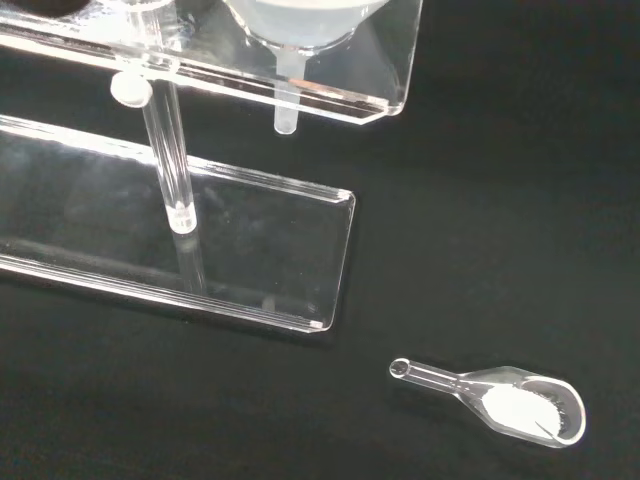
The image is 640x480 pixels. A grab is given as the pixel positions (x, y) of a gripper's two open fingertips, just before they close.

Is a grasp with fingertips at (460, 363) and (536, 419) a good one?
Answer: No

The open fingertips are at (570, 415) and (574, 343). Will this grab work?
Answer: No

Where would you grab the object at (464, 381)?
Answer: [[503, 444], [522, 358]]

